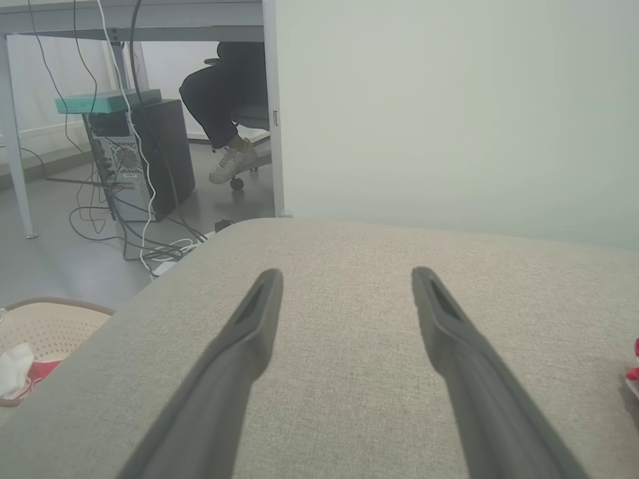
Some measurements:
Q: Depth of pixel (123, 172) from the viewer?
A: 141.4 cm
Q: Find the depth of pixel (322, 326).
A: 31.4 cm
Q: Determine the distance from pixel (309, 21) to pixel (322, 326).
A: 70.1 cm
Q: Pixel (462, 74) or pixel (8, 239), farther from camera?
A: pixel (8, 239)
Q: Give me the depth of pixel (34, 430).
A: 25.5 cm
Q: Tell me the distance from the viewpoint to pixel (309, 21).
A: 73.2 cm
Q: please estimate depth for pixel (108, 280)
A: 116.8 cm
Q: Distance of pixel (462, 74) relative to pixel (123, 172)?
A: 132.4 cm
